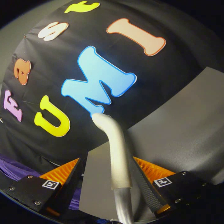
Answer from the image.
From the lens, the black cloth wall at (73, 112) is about 0.575 m away.
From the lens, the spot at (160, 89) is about 0.454 m away.
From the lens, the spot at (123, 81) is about 0.463 m away.
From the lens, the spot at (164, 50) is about 0.355 m away.
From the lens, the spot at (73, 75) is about 0.474 m away.
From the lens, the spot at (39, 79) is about 0.499 m away.
